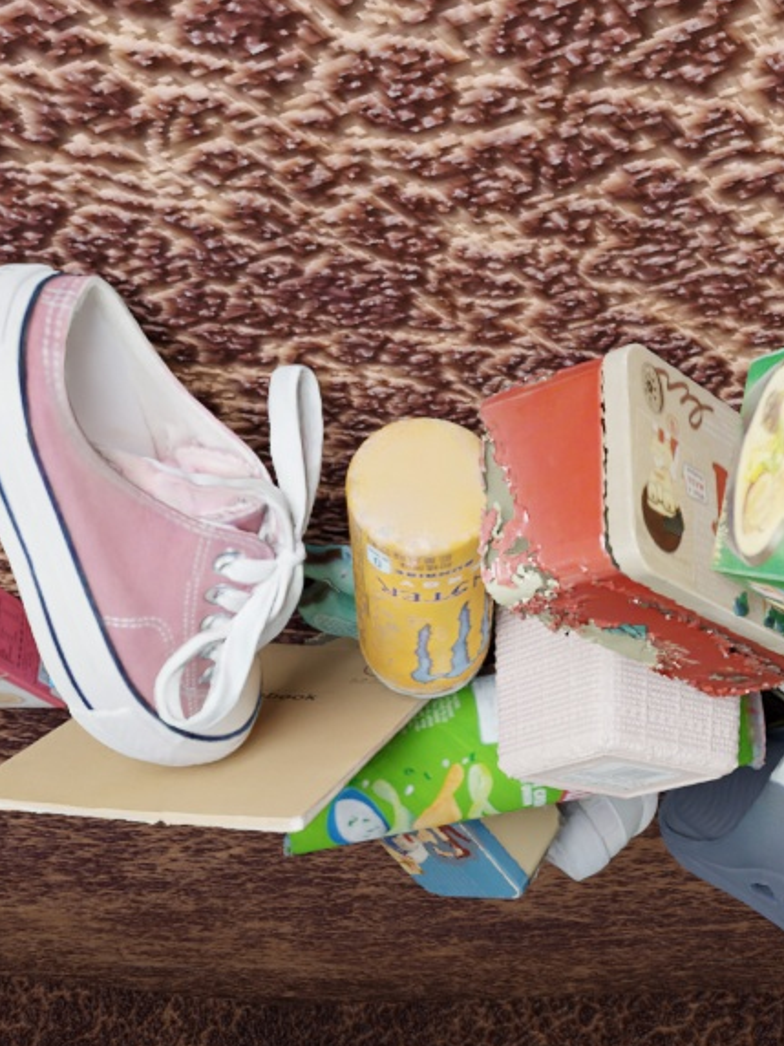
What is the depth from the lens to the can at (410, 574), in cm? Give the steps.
Opposite edges: (412, 418), (426, 698)
Actual span parallel to the image plane ≈ 11.3 cm
Apparent span = sqrt((426 - 412)^2 + (698 - 418)^2) = 280 px
Focal length ≈ 1680 px
Distance = focal length * actual span / apparent span = 1680 * 11.3 / 280 = 67.8 cm
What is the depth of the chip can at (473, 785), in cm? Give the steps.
Opposite edges: (285, 836), (763, 739)
Actual span parallel to the image plane ≈ 23.5 cm
Apparent span = sqrt((763 - 285)^2 + (836 - 739)^2) = 488 px
Distance = focal length * actual span / apparent span = 1680 * 23.5 / 488 = 80.9 cm
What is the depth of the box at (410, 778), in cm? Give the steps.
Opposite edges: (294, 855), (486, 675)
Actual span parallel to the image plane ≈ 14.1 cm
Apparent span = sqrt((486 - 294)^2 + (855 - 675)^2) = 263 px
Distance = focal length * actual span / apparent span = 1680 * 14.1 / 263 = 90.1 cm
